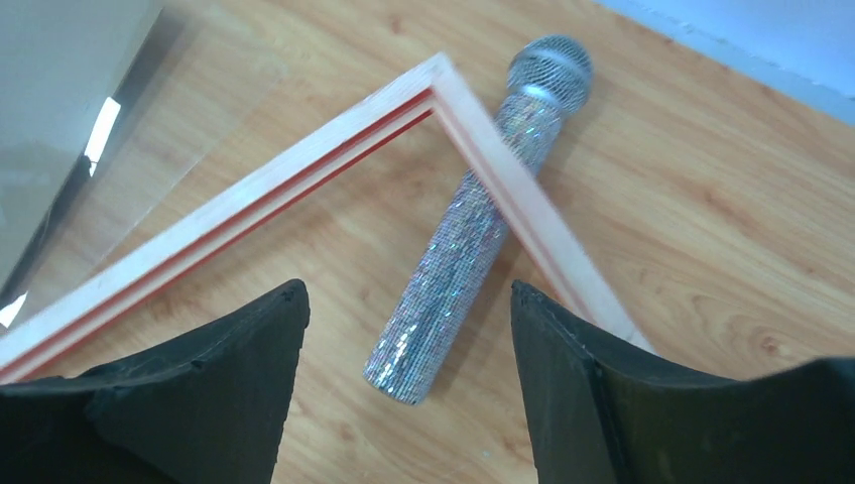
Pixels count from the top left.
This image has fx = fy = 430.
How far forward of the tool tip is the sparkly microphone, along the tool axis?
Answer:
14.6 centimeters
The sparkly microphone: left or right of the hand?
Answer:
right
